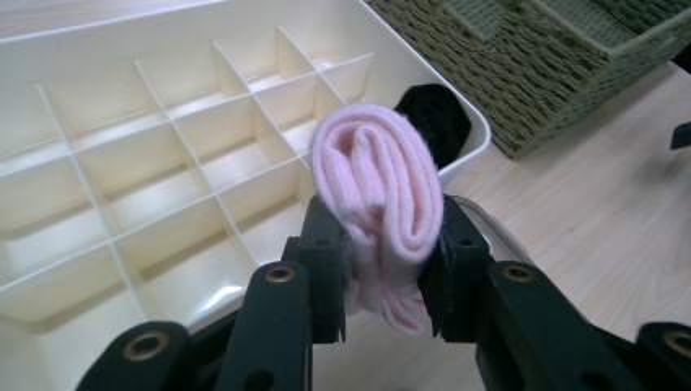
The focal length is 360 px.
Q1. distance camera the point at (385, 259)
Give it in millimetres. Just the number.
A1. 88

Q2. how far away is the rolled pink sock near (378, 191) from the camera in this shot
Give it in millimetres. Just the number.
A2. 88

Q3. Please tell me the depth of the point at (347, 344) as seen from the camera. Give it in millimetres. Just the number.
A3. 223

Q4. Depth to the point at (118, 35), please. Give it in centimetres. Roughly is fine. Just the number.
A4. 23

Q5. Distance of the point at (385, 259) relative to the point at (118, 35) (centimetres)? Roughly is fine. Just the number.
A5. 25

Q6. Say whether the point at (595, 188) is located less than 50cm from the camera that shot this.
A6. yes

